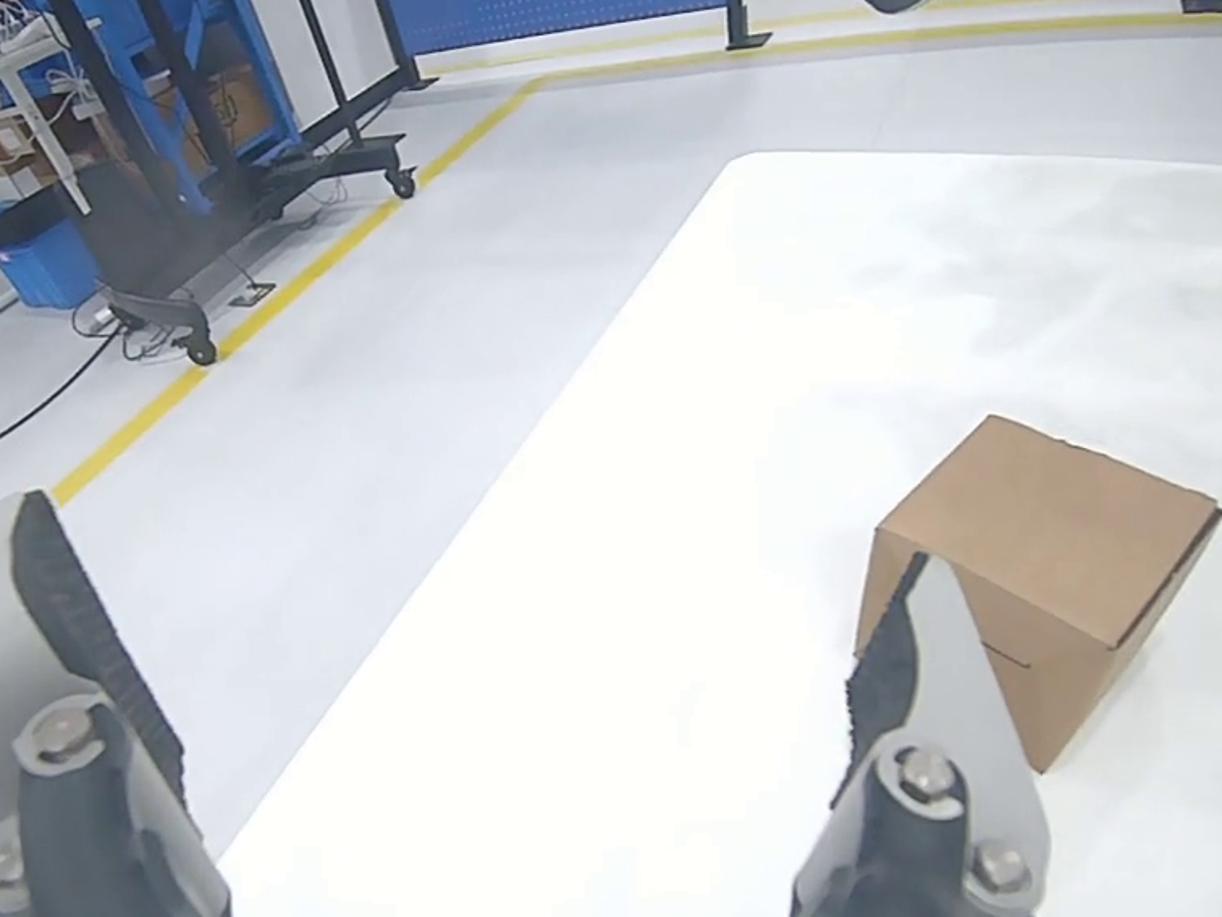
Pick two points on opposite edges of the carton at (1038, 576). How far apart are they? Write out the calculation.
True size ≈ 8.5 cm
Endpoints: (914, 491), (1139, 645)
Size in pixels = √((1139 − 914)² + (645 − 491)²) = 273 px
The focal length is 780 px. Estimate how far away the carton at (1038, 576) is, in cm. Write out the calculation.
Distance = focal length × true size / size in pixels = 780 × 8.5 / 273 = 24.3 cm
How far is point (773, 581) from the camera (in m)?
0.369
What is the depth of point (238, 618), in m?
1.347
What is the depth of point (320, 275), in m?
2.298
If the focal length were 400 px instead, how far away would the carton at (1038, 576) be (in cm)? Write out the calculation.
Distance = focal length × true size / size in pixels = 400 × 8.5 / 273 = 12.5 cm
